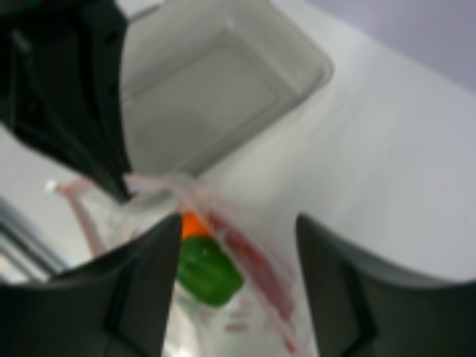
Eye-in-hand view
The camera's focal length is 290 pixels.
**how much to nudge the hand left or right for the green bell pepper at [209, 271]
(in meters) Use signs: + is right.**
-0.035

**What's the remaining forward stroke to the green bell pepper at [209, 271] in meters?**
0.058

